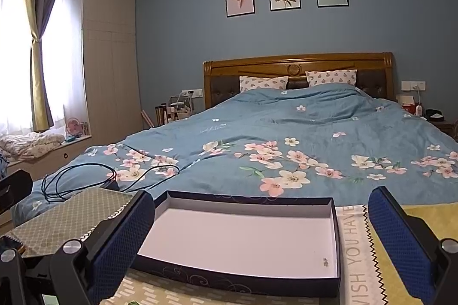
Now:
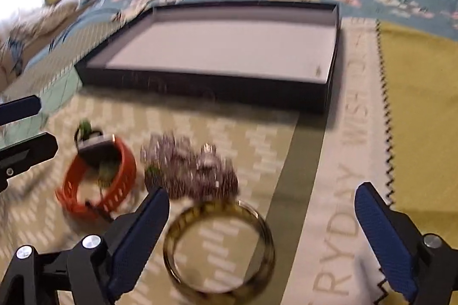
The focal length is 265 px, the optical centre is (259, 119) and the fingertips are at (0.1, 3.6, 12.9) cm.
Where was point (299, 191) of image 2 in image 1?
out of view
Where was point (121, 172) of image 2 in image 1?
out of view
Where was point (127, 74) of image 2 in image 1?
[169, 267]
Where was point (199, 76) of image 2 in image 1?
[236, 276]
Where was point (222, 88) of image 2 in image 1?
[260, 287]
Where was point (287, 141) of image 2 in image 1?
out of view
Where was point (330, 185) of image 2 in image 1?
out of view
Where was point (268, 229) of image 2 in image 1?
out of view
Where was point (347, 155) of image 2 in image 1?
out of view
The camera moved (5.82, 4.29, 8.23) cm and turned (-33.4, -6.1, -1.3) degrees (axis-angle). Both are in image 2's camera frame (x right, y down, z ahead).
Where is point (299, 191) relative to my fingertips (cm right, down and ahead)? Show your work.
Same point in image 1: out of view, so can't triangulate
Estimated depth ≈ 16.0 cm
Right of the camera ≈ 2.5 cm
Down from the camera ≈ 4.5 cm
From the fingertips = (right, down, depth) - fingertips = (2.5, 4.5, 16.0) - (0.1, 3.6, 12.9) = (2.4, 0.9, 3.1) cm
If I closed now, would that point be between the fingertips? no
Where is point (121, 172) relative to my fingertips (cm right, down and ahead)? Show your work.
Same point in image 1: out of view, so can't triangulate
Estimated depth ≈ 15.3 cm
Right of the camera ≈ -9.1 cm
Down from the camera ≈ 3.5 cm
From the fingertips = (right, down, depth) - fingertips = (-9.1, 3.5, 15.3) - (0.1, 3.6, 12.9) = (-9.2, -0.1, 2.4) cm
If I closed now, would that point be between the fingertips? no
